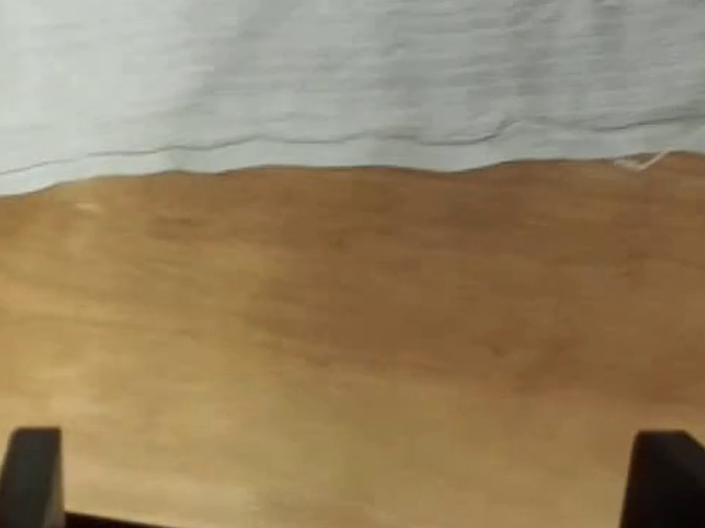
[INFO] distance from camera to the spot at (71, 343) (m): 0.325
[INFO] spatial distance the spot at (71, 343) to the spot at (151, 323) (m): 0.027
[INFO] distance from camera to the spot at (151, 323) (m): 0.324
